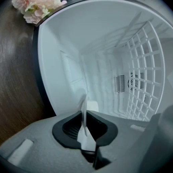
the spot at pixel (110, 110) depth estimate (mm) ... 281
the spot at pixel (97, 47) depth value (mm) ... 165
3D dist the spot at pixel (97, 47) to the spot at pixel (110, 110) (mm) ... 337
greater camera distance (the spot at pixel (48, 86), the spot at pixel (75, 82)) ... spot at pixel (75, 82)
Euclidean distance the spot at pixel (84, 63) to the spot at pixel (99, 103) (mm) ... 227
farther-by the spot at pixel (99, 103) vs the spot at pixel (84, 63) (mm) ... 51
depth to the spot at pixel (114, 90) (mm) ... 248
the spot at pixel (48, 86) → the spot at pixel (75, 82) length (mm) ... 85
